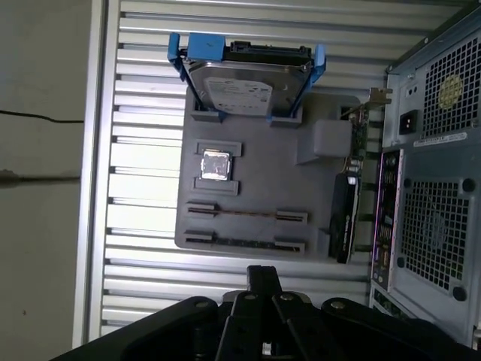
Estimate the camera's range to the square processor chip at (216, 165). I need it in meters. 0.357 m.
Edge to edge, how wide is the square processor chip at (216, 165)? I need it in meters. 0.035 m.
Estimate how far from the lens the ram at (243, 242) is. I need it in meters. 0.367 m.
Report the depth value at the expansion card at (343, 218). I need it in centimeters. 30.0 cm.
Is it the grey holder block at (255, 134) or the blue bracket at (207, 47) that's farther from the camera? The grey holder block.
